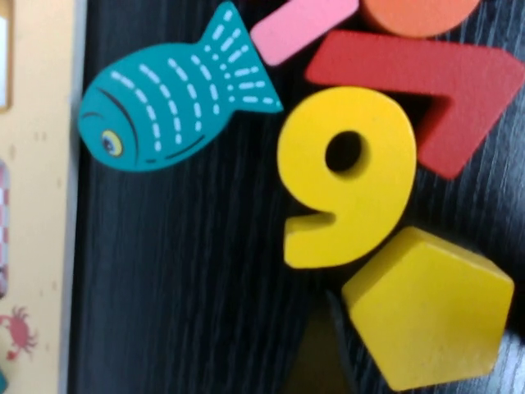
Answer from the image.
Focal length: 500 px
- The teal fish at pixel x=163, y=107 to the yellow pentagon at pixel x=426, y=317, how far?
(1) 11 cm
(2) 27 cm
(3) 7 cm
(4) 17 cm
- 3
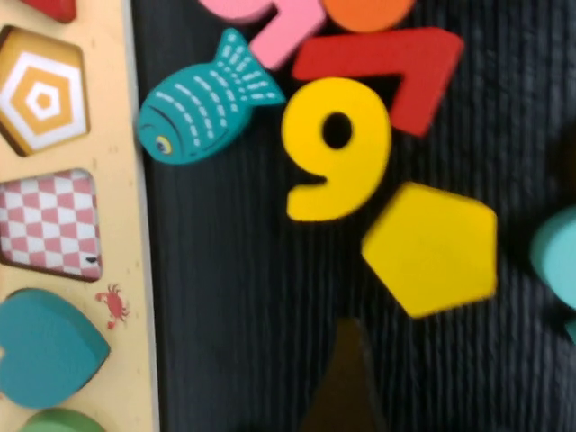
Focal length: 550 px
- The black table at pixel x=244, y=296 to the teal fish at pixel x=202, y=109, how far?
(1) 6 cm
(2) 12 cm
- 1
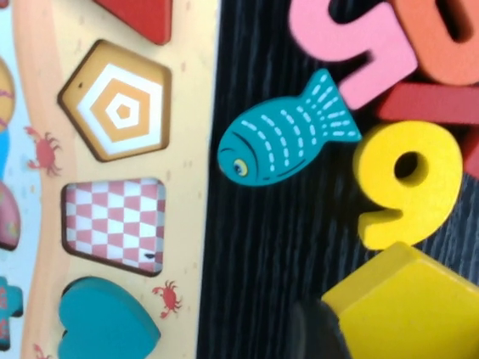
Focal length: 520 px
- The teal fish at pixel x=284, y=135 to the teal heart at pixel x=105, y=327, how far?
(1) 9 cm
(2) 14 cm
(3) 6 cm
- 1
